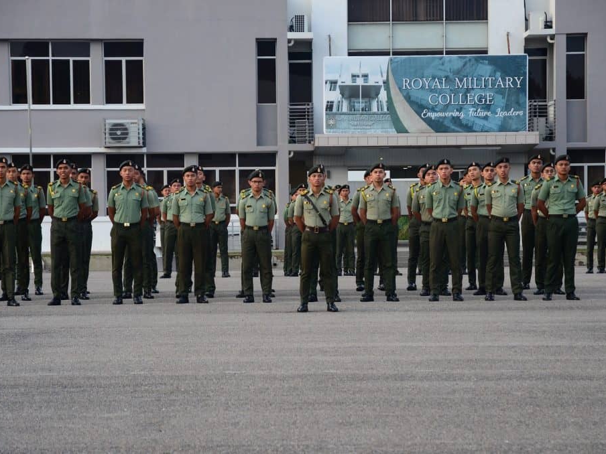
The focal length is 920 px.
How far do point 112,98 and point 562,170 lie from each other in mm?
24865

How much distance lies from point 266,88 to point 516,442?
1275 inches

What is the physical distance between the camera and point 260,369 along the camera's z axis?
28.9 ft

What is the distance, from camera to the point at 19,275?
16.8 meters

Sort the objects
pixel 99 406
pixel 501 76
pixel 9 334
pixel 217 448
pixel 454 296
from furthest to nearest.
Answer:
pixel 501 76 → pixel 454 296 → pixel 9 334 → pixel 99 406 → pixel 217 448

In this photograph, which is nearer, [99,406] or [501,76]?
[99,406]

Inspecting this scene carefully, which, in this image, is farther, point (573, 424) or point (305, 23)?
point (305, 23)

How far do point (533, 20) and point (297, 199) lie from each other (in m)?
26.2

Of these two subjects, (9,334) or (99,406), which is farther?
(9,334)

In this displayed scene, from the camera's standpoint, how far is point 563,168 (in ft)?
51.7

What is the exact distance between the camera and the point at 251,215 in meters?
16.8

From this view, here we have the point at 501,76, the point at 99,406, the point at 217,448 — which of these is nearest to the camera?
the point at 217,448

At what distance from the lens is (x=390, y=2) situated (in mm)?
38451

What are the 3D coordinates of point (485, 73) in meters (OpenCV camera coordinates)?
(7.16, -6.03, 36.37)

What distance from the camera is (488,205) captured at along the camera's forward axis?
16336 millimetres

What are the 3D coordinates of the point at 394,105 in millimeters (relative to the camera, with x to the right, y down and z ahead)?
(3608, -4799, 36420)

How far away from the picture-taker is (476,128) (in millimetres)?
36708

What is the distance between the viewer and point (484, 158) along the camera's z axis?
38215mm

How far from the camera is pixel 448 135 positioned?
1431 inches

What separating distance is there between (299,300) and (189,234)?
2.24 m

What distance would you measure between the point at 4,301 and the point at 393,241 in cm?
695

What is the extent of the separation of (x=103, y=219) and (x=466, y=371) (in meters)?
29.9

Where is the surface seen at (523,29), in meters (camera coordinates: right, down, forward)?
(9.09, -8.15, 38.17)
